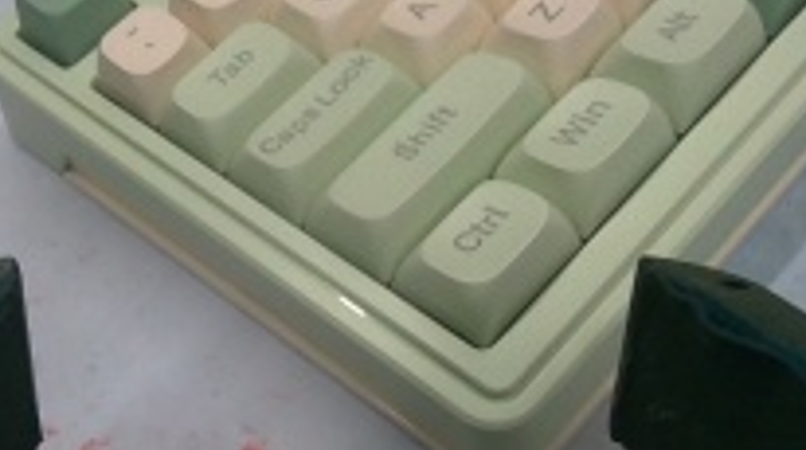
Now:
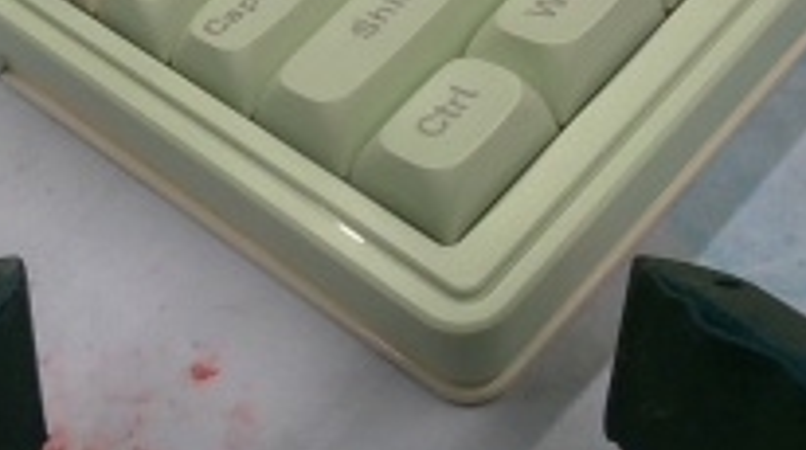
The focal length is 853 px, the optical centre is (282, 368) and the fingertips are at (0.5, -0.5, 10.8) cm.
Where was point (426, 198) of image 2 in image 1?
[462, 307]
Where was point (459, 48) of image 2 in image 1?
[490, 171]
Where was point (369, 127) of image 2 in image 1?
[410, 242]
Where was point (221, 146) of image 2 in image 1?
[271, 250]
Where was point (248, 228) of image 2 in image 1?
[296, 324]
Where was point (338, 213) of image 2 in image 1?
[379, 316]
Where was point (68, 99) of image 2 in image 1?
[128, 199]
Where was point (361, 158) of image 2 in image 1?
[403, 269]
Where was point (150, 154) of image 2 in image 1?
[205, 253]
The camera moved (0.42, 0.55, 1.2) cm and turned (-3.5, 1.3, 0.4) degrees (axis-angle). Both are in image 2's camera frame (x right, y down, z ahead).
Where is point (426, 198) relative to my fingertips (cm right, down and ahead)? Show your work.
Match in image 1: (462, 307)
Lens distortion: small
Without the rotation = (462, 307) rotated by (3.5, -1.3, -0.4) degrees = (442, 254)
Parallax in y = 254 - 198 = 56 px
Pixels from centre = 254 - 368 = -114 px
Depth = (focal length * move down - pixels from centre * move ahead) / parallax = (853 * 0.55 - (-114) * 1.2) / 56 = (469.15 - (-136.8)) / 56 = 605.95 / 56 = 10.8 cm
Right of the camera = (x - centre x) * depth / focal length = (426 - 282) * 10.8 / 853 = 1.8 cm
Down from the camera = (y - centre y) * depth / focal length = (198 - 368) * 10.8 / 853 = -2.2 cm
Offset = (right, down, depth) - fingertips = (1.8, -2.2, 10.8) - (0.5, -0.5, 10.8) = (1.3, -1.7, 0.0) cm
Between the fingers? maybe
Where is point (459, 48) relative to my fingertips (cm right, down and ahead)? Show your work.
Match in image 1: (490, 171)
Lens distortion: small
Without the rotation = (490, 171) rotated by (3.5, -1.3, -0.4) degrees = (471, 115)
Parallax in y = 115 - 48 = 67 px
Pixels from centre = 115 - 368 = -253 px
Depth = (focal length * move down - pixels from centre * move ahead) / parallax = (853 * 0.55 - (-253) * 1.2) / 67 = (469.15 - (-303.6)) / 67 = 772.75 / 67 = 11.5 cm
Right of the camera = (x - centre x) * depth / focal length = (459 - 282) * 11.5 / 853 = 2.4 cm
Down from the camera = (y - centre y) * depth / focal length = (48 - 368) * 11.5 / 853 = -4.3 cm
Offset = (right, down, depth) - fingertips = (2.4, -4.3, 11.5) - (0.5, -0.5, 10.8) = (1.9, -3.8, 0.7) cm
Between the fingers? no
